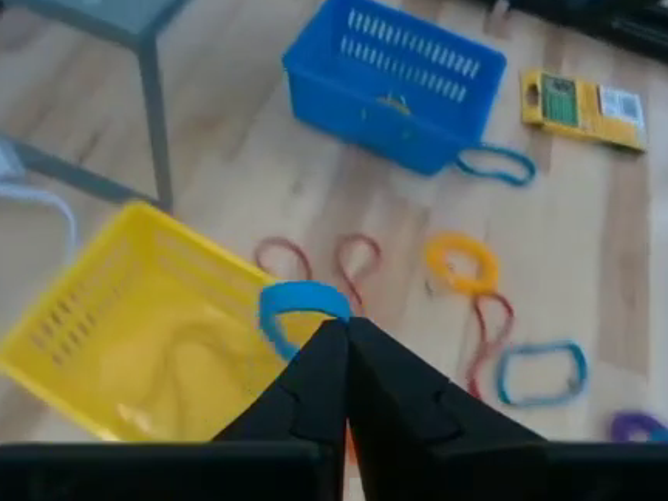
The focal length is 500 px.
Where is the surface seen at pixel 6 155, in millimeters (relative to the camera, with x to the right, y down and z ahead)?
(-217, -63, 316)

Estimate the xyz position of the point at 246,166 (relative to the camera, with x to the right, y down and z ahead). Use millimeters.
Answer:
(-68, -65, 381)

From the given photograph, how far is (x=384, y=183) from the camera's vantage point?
15.70 inches

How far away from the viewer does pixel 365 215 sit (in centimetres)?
38.0

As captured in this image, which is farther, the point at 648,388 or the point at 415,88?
the point at 415,88

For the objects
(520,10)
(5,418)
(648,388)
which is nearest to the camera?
(5,418)

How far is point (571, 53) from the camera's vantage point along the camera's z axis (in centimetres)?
53.0

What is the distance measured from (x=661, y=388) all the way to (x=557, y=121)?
0.236 metres

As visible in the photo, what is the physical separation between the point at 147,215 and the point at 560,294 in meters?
0.295

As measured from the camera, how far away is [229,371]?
0.987ft

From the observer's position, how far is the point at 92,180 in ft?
1.141

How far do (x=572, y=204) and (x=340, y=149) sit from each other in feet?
0.649

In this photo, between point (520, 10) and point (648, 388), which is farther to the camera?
point (520, 10)

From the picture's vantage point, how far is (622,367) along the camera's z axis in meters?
0.359

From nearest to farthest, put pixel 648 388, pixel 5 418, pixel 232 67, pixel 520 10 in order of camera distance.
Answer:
pixel 5 418
pixel 648 388
pixel 232 67
pixel 520 10

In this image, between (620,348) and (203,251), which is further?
(620,348)

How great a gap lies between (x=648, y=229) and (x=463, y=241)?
0.171 meters

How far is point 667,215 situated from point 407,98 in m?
0.243

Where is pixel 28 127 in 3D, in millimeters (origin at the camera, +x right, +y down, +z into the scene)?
(-229, -92, 360)

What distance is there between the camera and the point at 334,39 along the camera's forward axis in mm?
440

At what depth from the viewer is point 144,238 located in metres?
0.295

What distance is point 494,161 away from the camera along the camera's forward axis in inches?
17.03

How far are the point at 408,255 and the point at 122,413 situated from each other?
0.710 ft
